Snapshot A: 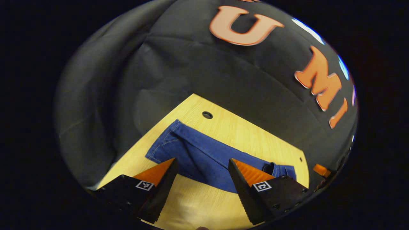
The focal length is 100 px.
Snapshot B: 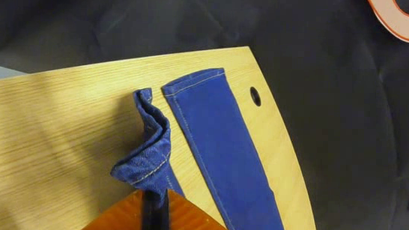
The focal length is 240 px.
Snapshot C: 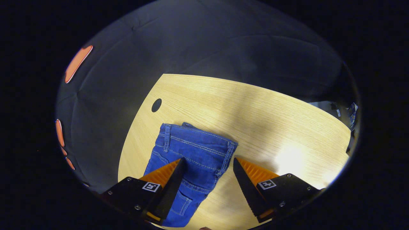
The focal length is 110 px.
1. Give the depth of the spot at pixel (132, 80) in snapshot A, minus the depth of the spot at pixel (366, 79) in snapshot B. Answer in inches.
-3.8 inches.
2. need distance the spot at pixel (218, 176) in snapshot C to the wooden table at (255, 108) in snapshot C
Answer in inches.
Around 5.2 inches.
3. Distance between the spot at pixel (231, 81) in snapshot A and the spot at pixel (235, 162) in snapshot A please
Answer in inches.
Around 18.2 inches.
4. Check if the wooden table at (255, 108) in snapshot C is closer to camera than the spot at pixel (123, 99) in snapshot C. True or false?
True.
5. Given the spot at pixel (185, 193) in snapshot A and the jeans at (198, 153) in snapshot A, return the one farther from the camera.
The jeans at (198, 153) in snapshot A.
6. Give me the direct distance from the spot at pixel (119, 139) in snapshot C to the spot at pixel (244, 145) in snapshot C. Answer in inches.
Around 19.3 inches.
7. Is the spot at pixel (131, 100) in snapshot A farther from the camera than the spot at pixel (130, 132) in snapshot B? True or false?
True.
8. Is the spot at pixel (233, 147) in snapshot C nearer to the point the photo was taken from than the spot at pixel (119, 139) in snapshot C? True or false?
True.
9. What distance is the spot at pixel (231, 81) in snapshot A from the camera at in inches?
Around 19.1 inches.
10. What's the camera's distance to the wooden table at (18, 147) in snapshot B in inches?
Around 6.4 inches.
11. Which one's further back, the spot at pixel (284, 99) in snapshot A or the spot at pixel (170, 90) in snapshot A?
The spot at pixel (170, 90) in snapshot A.
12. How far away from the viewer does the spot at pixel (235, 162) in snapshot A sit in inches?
Around 5.2 inches.
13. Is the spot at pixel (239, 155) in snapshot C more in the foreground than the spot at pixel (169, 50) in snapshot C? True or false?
True.
